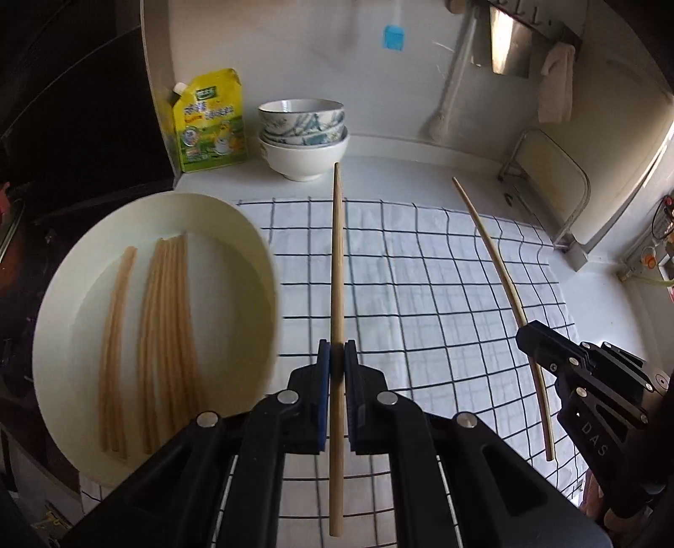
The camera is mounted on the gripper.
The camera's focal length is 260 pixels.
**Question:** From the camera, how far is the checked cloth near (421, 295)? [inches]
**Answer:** 11.1 in

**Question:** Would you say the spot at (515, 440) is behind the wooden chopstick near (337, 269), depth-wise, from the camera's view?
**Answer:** yep

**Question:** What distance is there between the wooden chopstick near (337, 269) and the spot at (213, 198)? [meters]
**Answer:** 0.164 m

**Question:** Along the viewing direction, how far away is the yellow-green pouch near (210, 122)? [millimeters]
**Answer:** 334 mm

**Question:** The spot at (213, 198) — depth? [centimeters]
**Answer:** 22.4 cm

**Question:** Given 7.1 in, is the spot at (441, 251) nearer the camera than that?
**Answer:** nope

